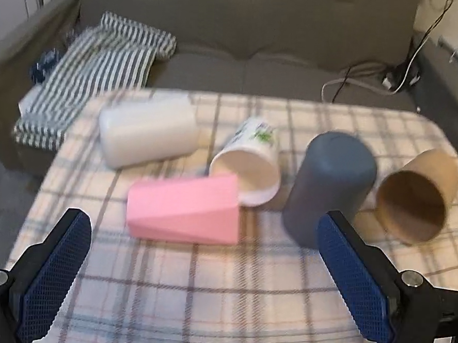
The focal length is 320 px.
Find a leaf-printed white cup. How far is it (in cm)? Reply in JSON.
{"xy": [250, 161], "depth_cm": 30.0}
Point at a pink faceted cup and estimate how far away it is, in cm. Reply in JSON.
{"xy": [184, 210], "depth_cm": 25.5}
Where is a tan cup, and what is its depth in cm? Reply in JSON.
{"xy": [415, 197], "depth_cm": 32.4}
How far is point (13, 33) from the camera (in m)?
0.81
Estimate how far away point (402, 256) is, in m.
0.27
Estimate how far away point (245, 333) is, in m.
0.22
